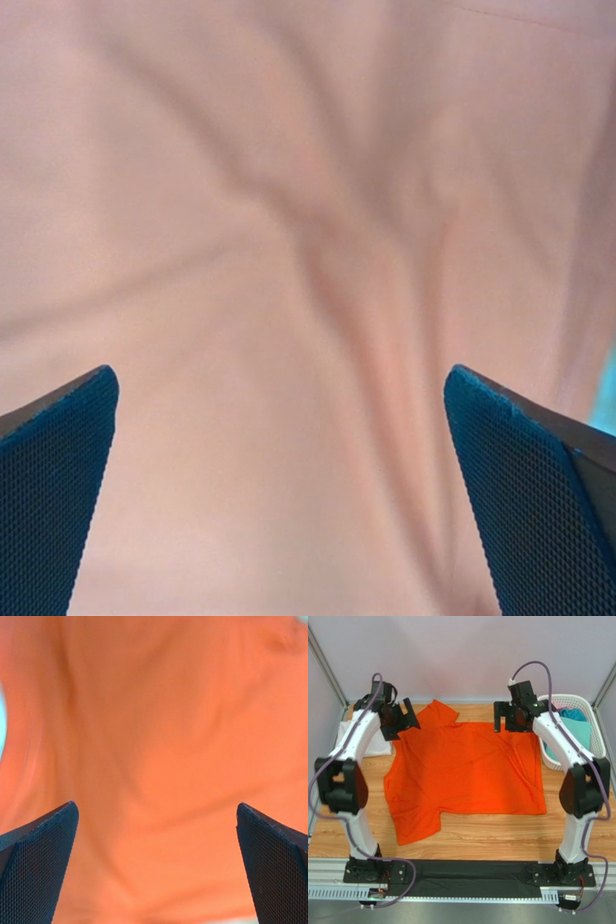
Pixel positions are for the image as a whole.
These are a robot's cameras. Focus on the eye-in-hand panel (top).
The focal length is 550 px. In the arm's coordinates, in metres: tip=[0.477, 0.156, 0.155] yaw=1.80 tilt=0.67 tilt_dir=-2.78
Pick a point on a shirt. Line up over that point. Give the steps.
Shirt: pixel (195, 231)
Going straight down, the gripper lands at: (316, 280)
Offset right in the image: about -0.063 m
Offset up in the image: about 0.025 m
Image right, in the arm's axes = (cos(yaw), sin(yaw)) = (cos(1.80), sin(1.80)) = (-0.227, 0.974)
Image up, in the arm's axes = (-sin(yaw), cos(yaw)) = (-0.974, -0.227)
Move = offset right * image right + offset up * image up = -0.063 * (-0.227, 0.974) + 0.025 * (-0.974, -0.227) = (-0.010, -0.067) m
New position = tip + move = (0.477, 0.156) + (-0.010, -0.067) = (0.467, 0.089) m
Distance to move = sqrt((-0.010)^2 + (-0.067)^2) = 0.068 m
Lined up already (within 0.02 m)? 0.068 >= 0.02, so no
